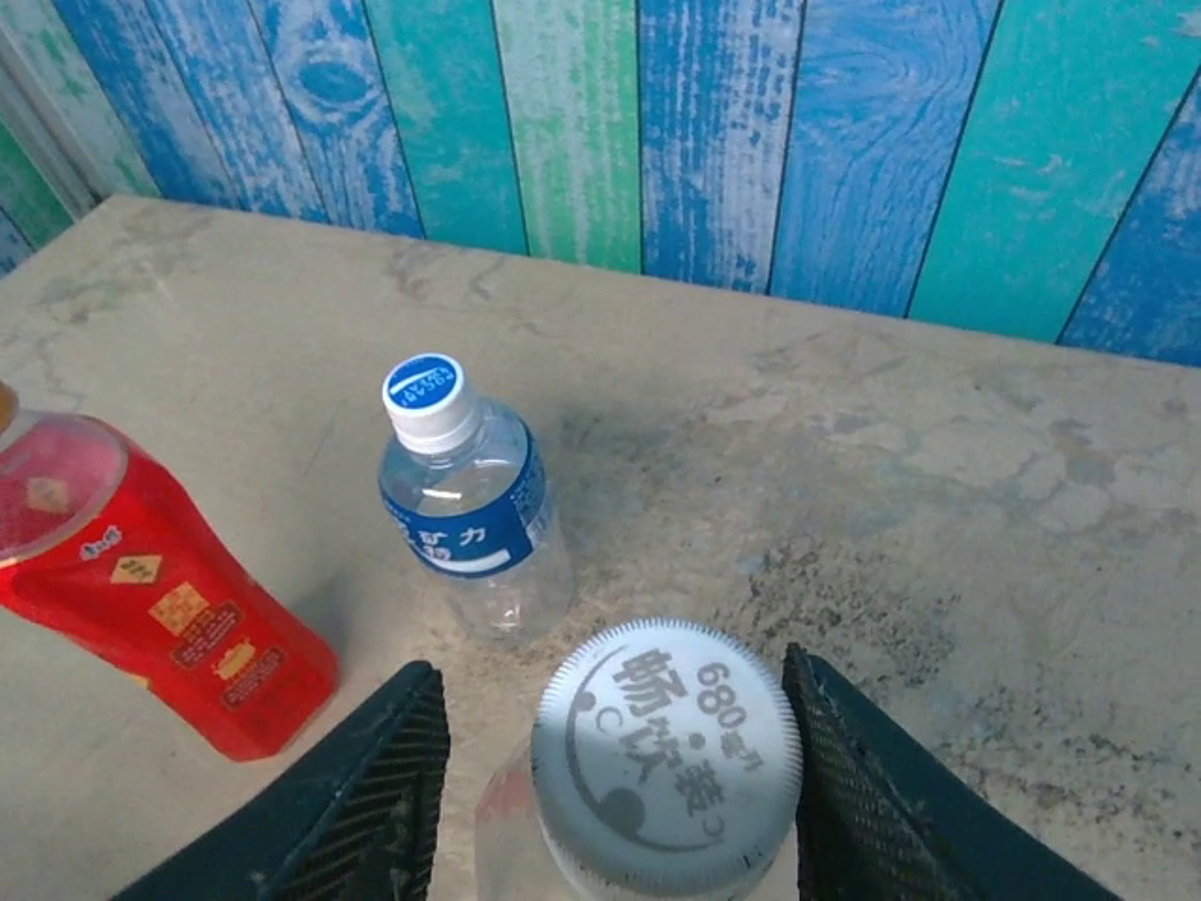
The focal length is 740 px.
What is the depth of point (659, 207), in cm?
51.1
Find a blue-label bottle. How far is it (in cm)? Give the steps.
Location: (470, 507)
Endpoints: (398, 523), (544, 475)
Size in the image = √((544 - 398)² + (523 - 475)²) = 154 px
Physical size ≈ 5.9 cm
Depth = focal length · physical size / size in the image = 740 · 5.9 / 154 = 28.4 cm
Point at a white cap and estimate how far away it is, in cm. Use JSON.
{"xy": [425, 389], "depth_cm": 25.4}
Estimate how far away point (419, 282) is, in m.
0.551
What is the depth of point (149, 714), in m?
0.354
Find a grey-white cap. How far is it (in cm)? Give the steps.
Location: (667, 751)
Endpoints: (532, 759), (802, 759)
Size in the image = 802 - 532 = 270 px
Physical size ≈ 3.1 cm
Depth = focal length · physical size / size in the image = 740 · 3.1 / 270 = 8.5 cm
